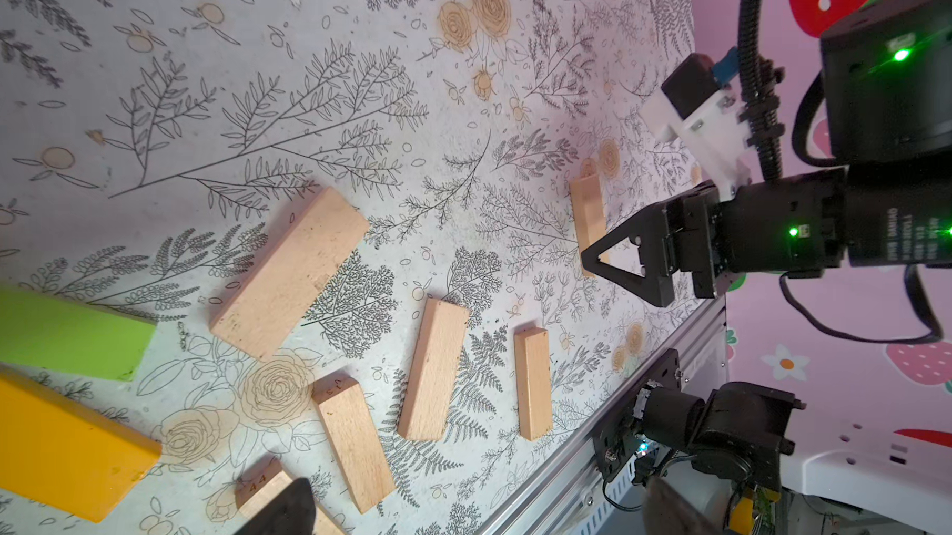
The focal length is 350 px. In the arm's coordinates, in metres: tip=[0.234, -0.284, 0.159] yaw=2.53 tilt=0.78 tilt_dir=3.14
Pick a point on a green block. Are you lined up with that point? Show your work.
Green block: pixel (93, 340)
Going straight down, the gripper lands at: (325, 373)
Offset right in the image ≈ -0.090 m
Offset up in the image ≈ 0.032 m
Image right, in the arm's axes = (cos(yaw), sin(yaw)) = (cos(2.53), sin(2.53)) = (-0.819, 0.574)
Image up, in the arm's axes = (-sin(yaw), cos(yaw)) = (-0.574, -0.819)
Move = offset right × image right + offset up × image up = -0.090 × (-0.819, 0.574) + 0.032 × (-0.574, -0.819) = (0.055, -0.078) m
Goal = tip + move = (0.234, -0.284) + (0.055, -0.078) = (0.289, -0.362) m
Length of the move = √(0.055² + (-0.078)²) = 0.095 m
Lined up (within 0.02 m)? 0.095 ≥ 0.02, so no
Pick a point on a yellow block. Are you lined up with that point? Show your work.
Yellow block: pixel (72, 460)
Going straight down, the gripper lands at: (325, 373)
Offset right in the image ≈ -0.098 m
Offset up in the image ≈ -0.012 m
Image right, in the arm's axes = (cos(yaw), sin(yaw)) = (cos(2.53), sin(2.53)) = (-0.819, 0.574)
Image up, in the arm's axes = (-sin(yaw), cos(yaw)) = (-0.574, -0.819)
Move = offset right × image right + offset up × image up = -0.098 × (-0.819, 0.574) + (-0.012) × (-0.574, -0.819) = (0.087, -0.046) m
Goal = tip + move = (0.234, -0.284) + (0.087, -0.046) = (0.321, -0.330) m
Length of the move = √(0.087² + (-0.046)²) = 0.098 m
Lined up (within 0.02 m)? 0.098 ≥ 0.02, so no
